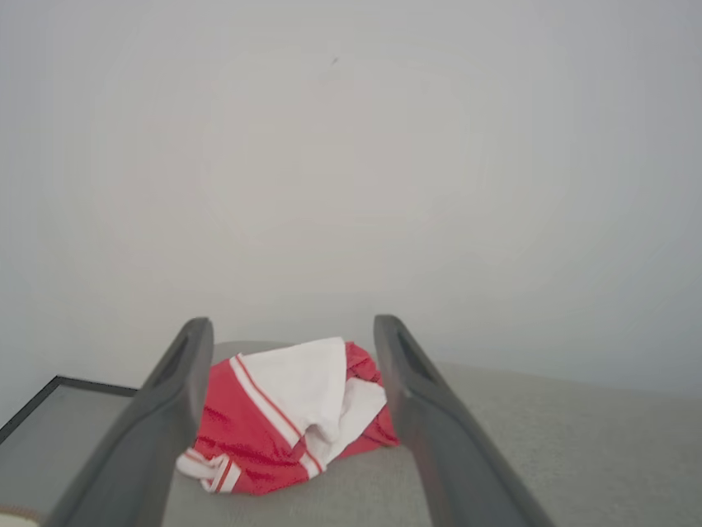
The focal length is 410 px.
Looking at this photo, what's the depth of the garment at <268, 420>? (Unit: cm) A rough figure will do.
34 cm
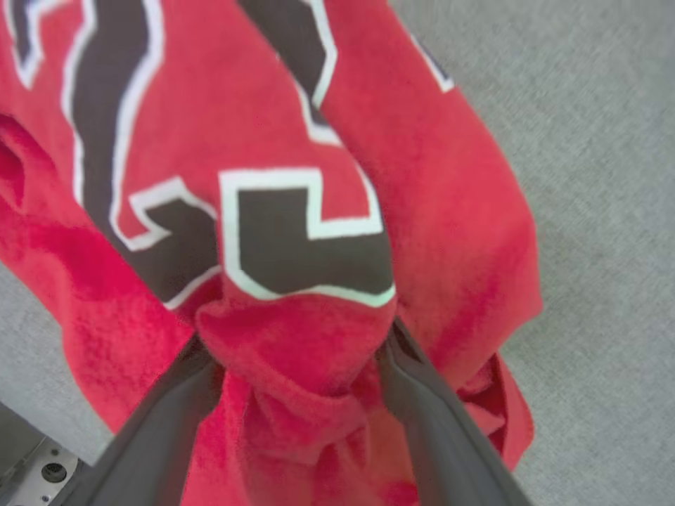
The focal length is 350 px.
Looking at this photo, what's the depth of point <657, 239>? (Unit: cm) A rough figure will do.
15 cm
